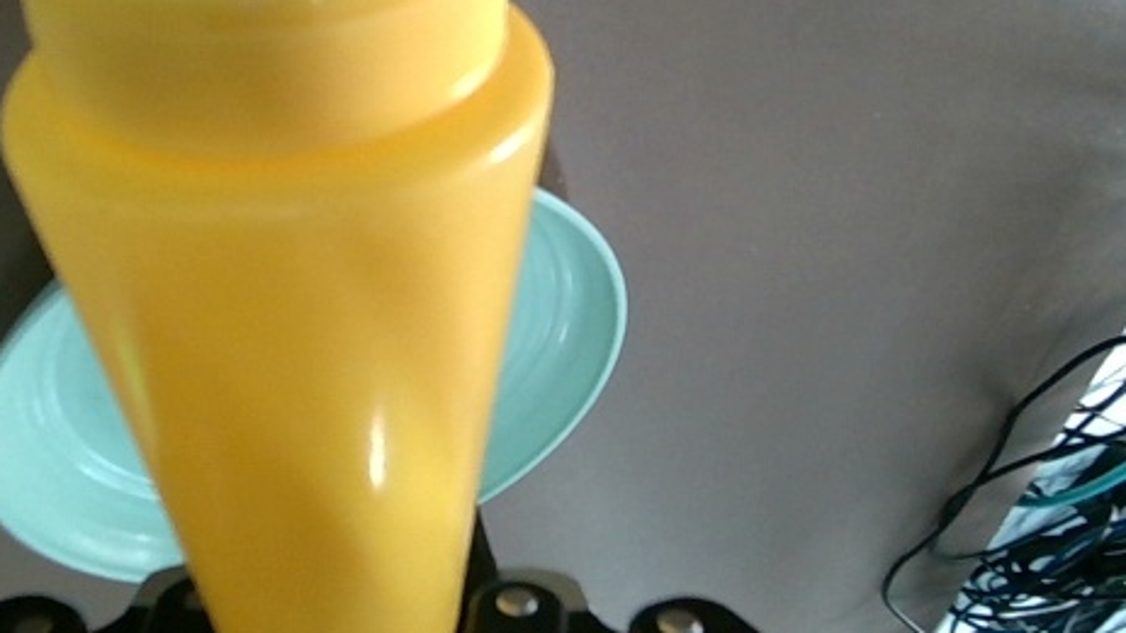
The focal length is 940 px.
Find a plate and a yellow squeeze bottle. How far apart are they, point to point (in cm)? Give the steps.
Plate: at (62, 480), depth ≈ 28.9 cm
Yellow squeeze bottle: at (278, 98), depth ≈ 6.1 cm
Offset across the image ≈ 14.3 cm
Depth offset = 28.9 - 6.1 = 22.8 cm
Straight-line distance = √(offset across the image² + depth offset²) = √(14.3² + 22.8²) = 26.9 cm
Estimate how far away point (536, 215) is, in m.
0.273
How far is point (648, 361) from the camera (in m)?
0.389
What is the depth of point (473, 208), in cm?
7.0
